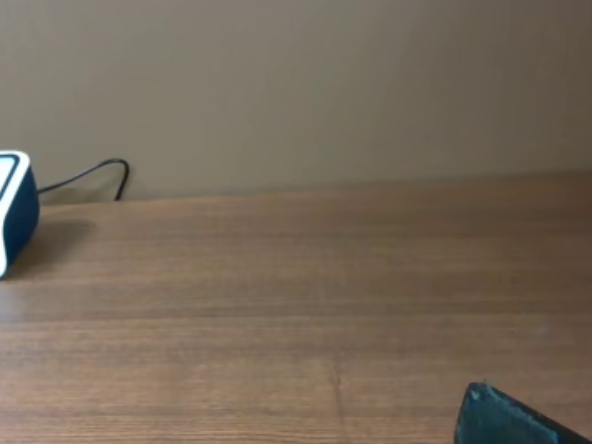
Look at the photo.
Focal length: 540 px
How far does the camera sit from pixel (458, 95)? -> 62.3 cm
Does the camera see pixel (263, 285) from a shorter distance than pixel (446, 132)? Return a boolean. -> true
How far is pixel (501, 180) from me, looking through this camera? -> 66.5 cm
